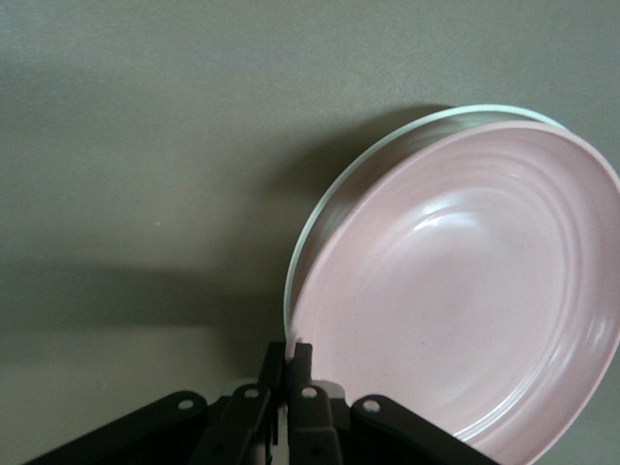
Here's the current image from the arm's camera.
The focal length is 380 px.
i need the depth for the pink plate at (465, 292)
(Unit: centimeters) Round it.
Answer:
Close to 19 cm.
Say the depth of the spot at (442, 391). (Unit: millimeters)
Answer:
Close to 200 mm.
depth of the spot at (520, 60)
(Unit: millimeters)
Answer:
I'd say 185 mm.
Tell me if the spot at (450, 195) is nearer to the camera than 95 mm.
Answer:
no
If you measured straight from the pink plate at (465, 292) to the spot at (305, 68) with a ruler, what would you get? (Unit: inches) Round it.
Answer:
About 5 in.
